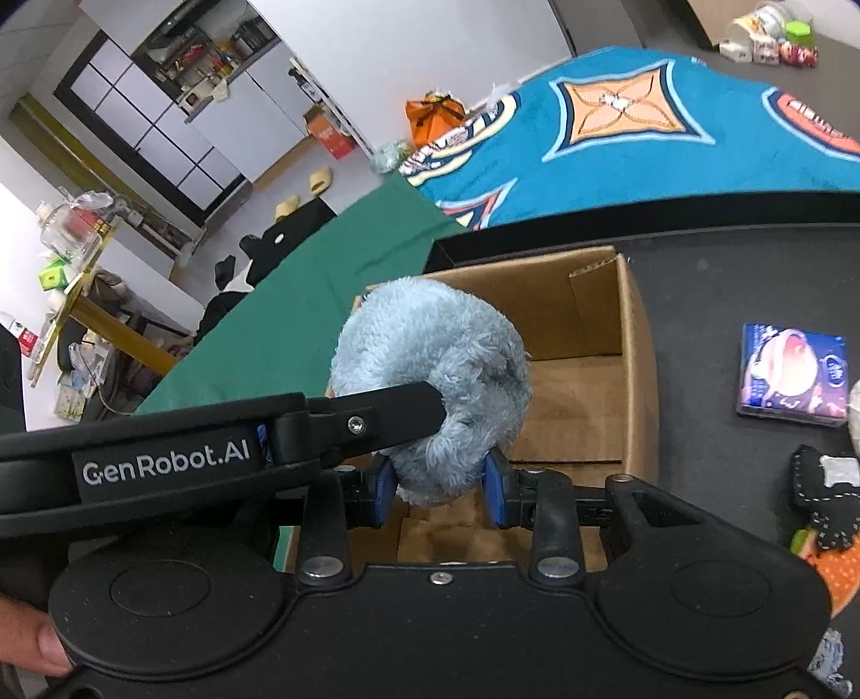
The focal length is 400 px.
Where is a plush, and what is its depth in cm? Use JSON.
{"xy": [428, 331], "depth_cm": 12.2}
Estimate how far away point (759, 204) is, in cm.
20.5
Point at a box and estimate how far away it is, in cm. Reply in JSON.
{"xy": [783, 379], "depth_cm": 15.9}
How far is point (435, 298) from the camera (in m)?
0.129
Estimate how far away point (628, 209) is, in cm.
26.0
